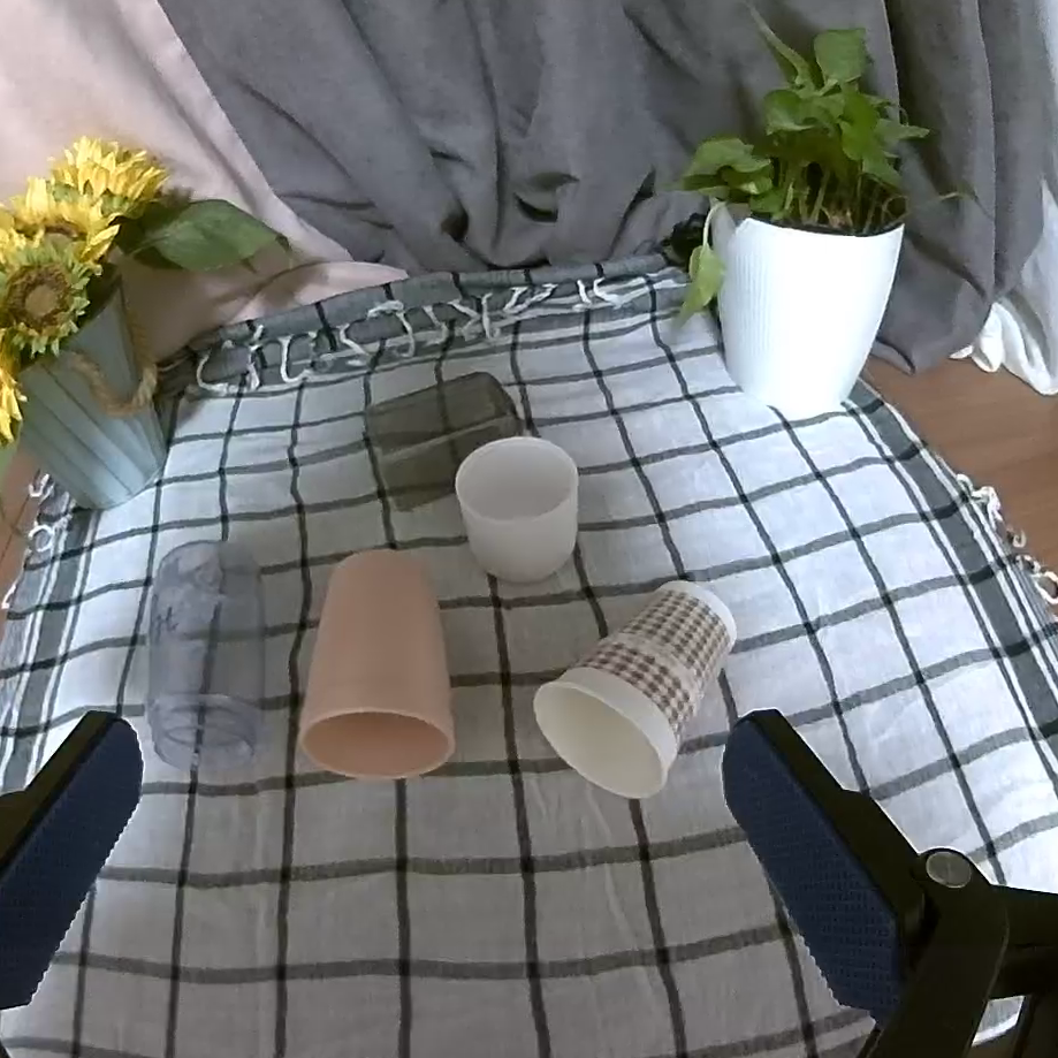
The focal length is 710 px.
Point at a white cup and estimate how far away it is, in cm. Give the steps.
Pixel: (518, 487)
Opposite edges: (516, 438), (516, 581)
Span in the image = 581 − 438 = 143 px
Actual span ≈ 8.3 cm
Depth = focal length × actual span ÷ span in the image = 710 × 8.3 ÷ 143 = 41.2 cm
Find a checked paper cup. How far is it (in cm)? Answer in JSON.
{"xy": [621, 716], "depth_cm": 27.7}
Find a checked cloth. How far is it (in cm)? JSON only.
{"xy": [492, 966], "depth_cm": 27.0}
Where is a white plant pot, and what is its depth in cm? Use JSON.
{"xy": [806, 295], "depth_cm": 39.3}
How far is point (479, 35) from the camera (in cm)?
44.7
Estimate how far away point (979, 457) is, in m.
0.411
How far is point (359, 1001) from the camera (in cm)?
26.8
